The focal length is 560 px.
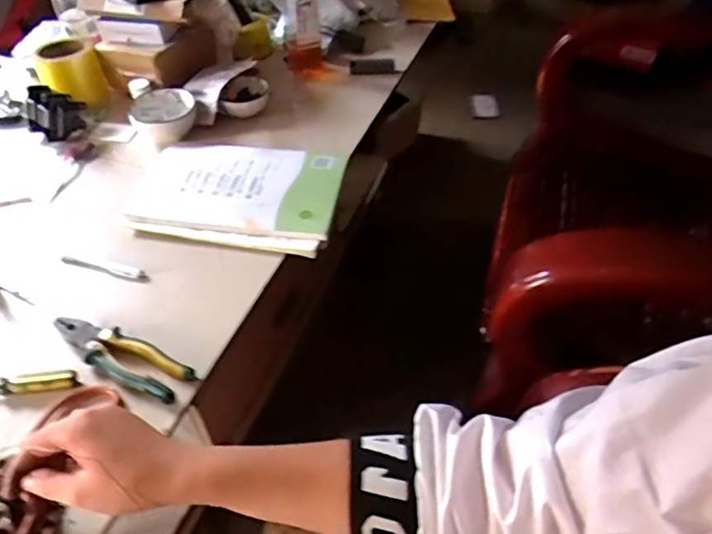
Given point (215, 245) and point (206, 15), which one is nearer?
point (215, 245)

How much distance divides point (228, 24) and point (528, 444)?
1014 millimetres

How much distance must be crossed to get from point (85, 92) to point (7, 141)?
0.517 feet

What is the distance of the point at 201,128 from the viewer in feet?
3.268

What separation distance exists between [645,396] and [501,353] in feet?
1.337

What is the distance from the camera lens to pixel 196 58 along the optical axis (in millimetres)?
1102

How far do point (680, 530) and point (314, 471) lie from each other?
0.236 m

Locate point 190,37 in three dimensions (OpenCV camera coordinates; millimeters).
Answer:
(-312, -432, 1064)

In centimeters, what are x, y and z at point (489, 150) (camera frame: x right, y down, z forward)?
(40.4, -35.3, 171.1)

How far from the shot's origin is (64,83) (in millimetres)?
1007

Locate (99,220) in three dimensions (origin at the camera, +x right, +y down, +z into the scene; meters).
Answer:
(-0.369, -0.067, 0.811)

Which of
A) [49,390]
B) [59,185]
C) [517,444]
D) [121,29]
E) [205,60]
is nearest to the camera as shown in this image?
[517,444]

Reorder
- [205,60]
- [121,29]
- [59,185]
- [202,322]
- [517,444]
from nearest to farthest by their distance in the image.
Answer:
[517,444]
[202,322]
[59,185]
[121,29]
[205,60]

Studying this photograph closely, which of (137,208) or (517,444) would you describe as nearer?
(517,444)

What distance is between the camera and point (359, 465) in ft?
1.335

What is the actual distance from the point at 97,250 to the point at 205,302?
182mm

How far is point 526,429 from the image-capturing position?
372 millimetres

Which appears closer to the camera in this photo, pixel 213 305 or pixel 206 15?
pixel 213 305

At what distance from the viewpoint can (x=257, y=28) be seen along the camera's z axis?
1.134 m

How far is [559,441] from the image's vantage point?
34.3cm

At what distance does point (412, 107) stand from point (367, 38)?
13.89 inches

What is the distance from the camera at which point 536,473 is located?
1.113ft

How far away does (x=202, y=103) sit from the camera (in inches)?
38.86
